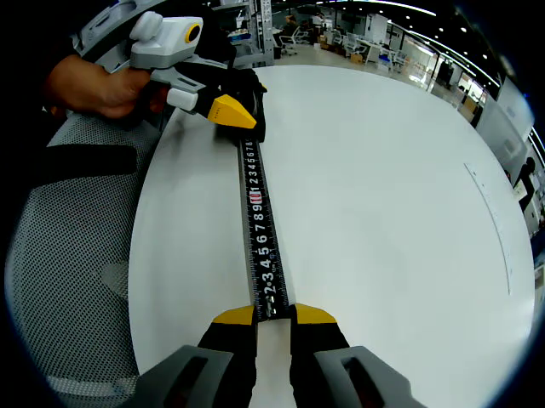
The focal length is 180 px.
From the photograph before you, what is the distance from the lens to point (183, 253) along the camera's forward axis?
14.6cm

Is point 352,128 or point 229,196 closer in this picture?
point 229,196

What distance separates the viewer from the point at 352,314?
11.7 cm

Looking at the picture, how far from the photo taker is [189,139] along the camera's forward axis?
0.708ft

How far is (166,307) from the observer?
0.124 metres

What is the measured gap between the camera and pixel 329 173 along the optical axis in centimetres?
17.5

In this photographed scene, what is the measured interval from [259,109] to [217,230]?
0.151 meters

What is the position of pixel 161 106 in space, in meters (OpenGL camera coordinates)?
(-0.146, 0.142, -0.168)

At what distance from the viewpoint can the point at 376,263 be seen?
0.133 m

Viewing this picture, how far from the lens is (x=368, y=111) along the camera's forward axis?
231mm

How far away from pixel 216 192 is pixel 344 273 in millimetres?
139

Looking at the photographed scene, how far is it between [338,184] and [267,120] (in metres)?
0.135

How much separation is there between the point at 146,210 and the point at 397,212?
0.890ft

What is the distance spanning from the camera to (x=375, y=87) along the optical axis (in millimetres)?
289

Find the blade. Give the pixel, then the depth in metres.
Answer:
[255,220], 0.139 metres

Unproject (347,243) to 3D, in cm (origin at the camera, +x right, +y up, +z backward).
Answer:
(6.2, -2.4, -14.3)

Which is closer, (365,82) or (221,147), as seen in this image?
(221,147)

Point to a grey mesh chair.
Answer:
(69,255)

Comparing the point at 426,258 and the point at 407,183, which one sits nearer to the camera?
the point at 426,258
